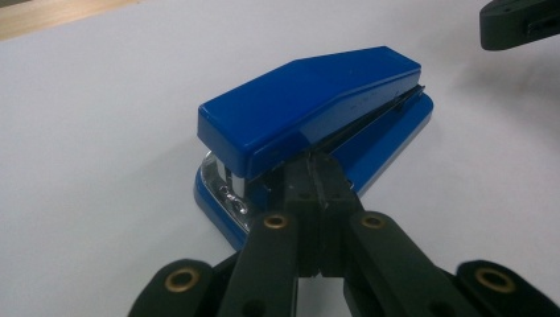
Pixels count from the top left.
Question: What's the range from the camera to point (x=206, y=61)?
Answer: roughly 18.9 cm

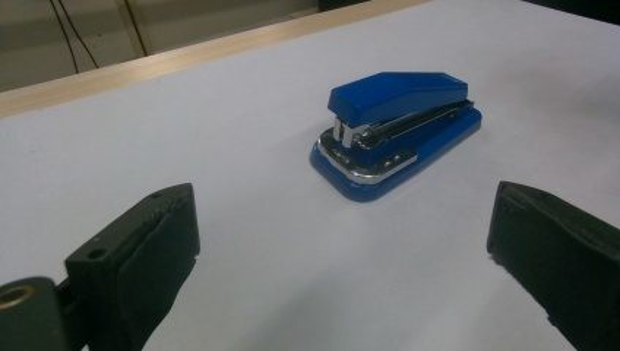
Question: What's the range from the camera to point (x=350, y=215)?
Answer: roughly 18.4 cm

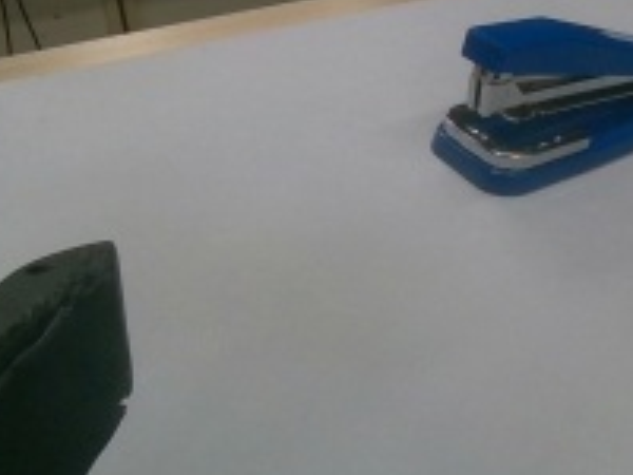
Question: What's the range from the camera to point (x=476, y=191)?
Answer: roughly 28.3 cm

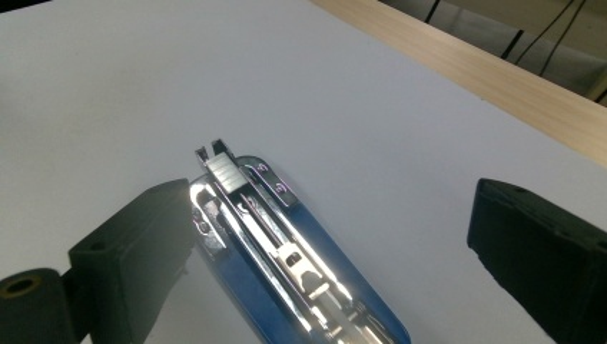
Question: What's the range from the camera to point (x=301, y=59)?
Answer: roughly 27.0 cm

